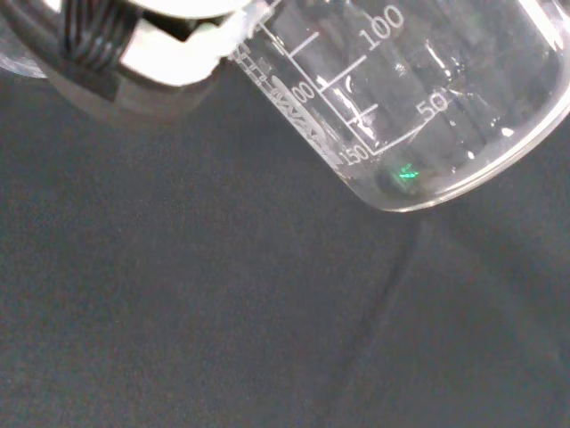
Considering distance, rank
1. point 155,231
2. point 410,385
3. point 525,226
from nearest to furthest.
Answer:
1. point 155,231
2. point 410,385
3. point 525,226

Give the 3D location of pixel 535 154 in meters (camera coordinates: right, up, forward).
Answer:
(0.190, 0.046, 0.420)

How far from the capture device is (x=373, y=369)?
33.1cm

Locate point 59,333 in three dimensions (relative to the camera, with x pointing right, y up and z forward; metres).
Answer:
(-0.096, -0.050, 0.232)

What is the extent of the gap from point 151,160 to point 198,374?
106mm

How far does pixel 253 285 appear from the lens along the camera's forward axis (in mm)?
284

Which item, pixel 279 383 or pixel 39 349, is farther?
pixel 279 383

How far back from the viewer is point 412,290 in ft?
1.15

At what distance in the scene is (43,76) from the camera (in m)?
0.23

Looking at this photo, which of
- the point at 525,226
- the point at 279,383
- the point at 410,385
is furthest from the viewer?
the point at 525,226

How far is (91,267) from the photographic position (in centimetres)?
23.9

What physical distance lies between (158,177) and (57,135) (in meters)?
0.05

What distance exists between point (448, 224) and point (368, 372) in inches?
4.45

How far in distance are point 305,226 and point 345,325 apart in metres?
0.07

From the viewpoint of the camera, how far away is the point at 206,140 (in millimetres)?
268

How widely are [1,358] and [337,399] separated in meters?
0.18

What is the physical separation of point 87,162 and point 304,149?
115 millimetres

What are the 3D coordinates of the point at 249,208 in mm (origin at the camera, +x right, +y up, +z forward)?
(-20, 3, 282)

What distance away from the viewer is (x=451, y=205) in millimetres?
369

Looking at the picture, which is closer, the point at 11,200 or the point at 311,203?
the point at 11,200

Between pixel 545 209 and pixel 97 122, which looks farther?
pixel 545 209

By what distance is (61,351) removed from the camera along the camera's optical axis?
0.762 feet

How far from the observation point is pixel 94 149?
0.24 metres
